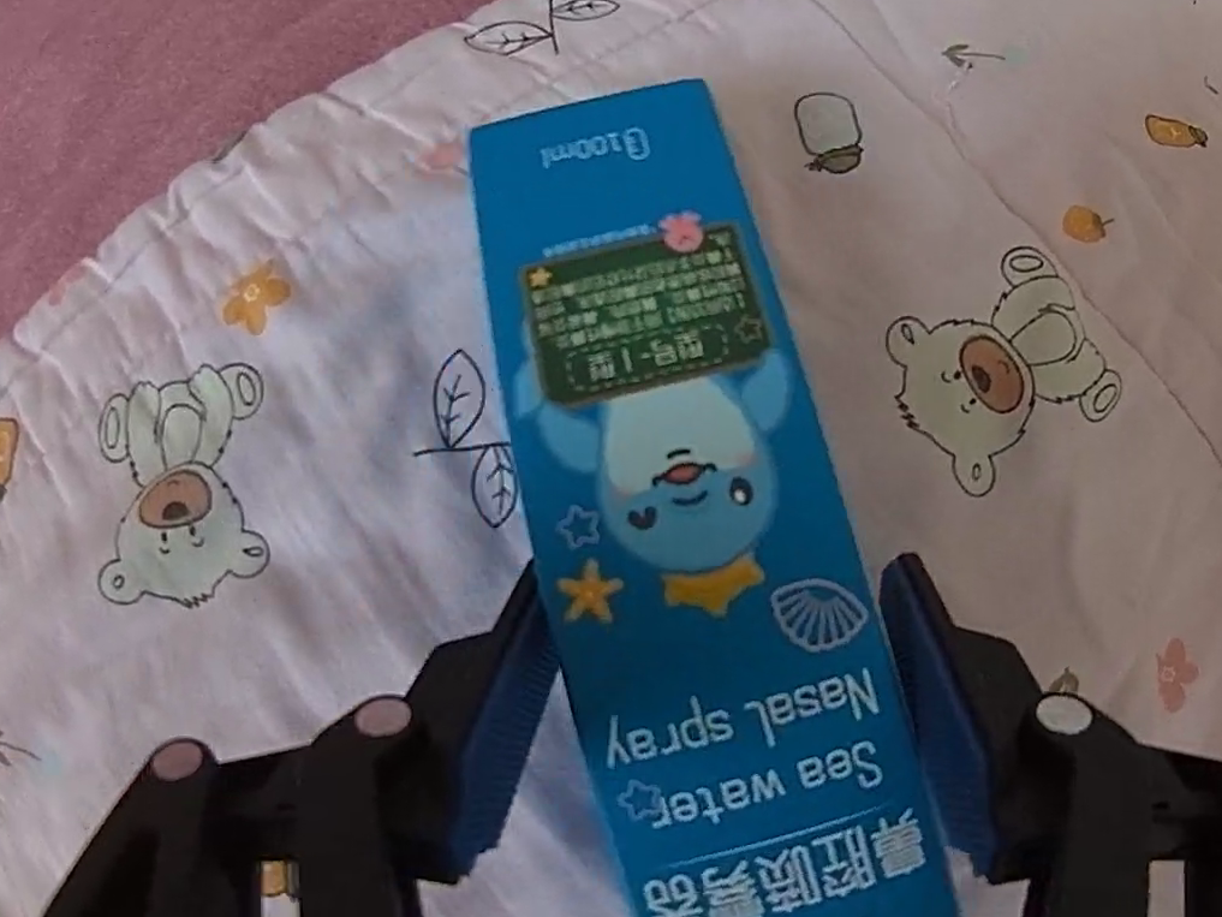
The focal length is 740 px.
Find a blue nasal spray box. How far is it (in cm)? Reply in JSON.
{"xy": [705, 591], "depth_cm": 10.2}
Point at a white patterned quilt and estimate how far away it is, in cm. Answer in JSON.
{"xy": [1085, 179], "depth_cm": 18.1}
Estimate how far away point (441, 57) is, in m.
0.166
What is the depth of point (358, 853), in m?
0.054
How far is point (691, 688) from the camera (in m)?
0.096
